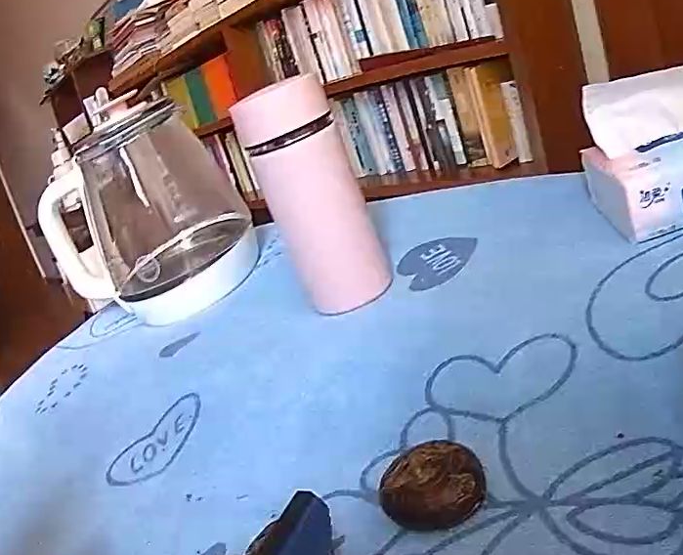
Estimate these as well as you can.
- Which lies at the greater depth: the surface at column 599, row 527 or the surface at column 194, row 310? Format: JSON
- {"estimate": "surface at column 194, row 310"}
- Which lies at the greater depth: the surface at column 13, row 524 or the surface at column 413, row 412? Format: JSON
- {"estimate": "surface at column 13, row 524"}
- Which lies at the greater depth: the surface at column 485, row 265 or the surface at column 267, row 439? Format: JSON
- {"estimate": "surface at column 485, row 265"}
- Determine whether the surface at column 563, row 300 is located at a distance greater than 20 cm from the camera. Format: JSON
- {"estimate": true}
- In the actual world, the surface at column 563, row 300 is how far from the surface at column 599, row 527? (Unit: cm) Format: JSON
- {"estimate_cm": 16.3}
